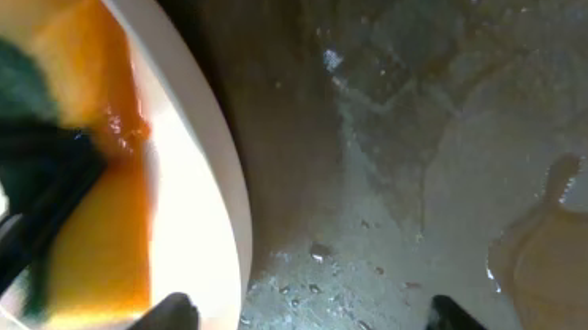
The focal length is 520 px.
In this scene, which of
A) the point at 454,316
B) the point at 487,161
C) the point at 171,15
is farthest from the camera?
the point at 171,15

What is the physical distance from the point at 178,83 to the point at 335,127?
0.121 feet

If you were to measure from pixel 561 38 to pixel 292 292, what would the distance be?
4.15 inches

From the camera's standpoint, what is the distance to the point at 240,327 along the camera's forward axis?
18.3 cm

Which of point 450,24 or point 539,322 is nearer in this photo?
point 450,24

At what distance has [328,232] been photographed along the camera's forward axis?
0.138 meters

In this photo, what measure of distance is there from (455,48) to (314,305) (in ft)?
0.301

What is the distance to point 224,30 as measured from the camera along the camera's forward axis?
12.0 cm

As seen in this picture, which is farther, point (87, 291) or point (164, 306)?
point (87, 291)

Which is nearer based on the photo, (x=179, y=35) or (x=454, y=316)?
(x=454, y=316)

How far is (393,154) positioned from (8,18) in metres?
0.095

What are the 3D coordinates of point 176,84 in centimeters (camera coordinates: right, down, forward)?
(-2.6, -1.8, 11.2)

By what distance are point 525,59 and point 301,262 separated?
85mm

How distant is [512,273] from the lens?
117 millimetres

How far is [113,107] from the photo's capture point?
0.138 metres

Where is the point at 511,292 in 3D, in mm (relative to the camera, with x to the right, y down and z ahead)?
(50, 29, 119)

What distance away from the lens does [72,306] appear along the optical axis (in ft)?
0.430

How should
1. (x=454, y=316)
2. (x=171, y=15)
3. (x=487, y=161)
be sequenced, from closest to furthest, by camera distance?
(x=454, y=316) < (x=487, y=161) < (x=171, y=15)

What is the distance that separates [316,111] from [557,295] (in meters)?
0.067

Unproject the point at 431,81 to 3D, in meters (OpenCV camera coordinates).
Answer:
(0.028, -0.017, 0.102)

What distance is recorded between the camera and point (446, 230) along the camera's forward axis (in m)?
0.119

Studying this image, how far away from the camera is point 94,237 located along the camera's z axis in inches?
5.38

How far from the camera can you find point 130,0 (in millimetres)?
111
